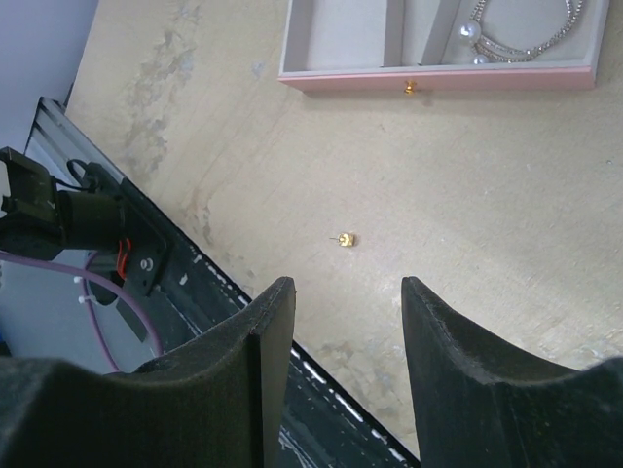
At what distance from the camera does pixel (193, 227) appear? 44.2 cm.
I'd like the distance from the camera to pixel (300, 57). 34.4 cm.
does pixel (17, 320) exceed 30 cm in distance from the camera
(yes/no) Yes.
